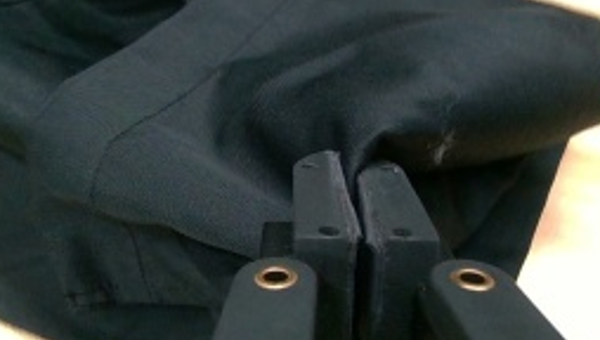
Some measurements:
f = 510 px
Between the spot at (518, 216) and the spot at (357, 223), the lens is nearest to the spot at (357, 223).
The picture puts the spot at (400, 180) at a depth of 4.0 inches.
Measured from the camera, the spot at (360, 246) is 3.4 inches away.
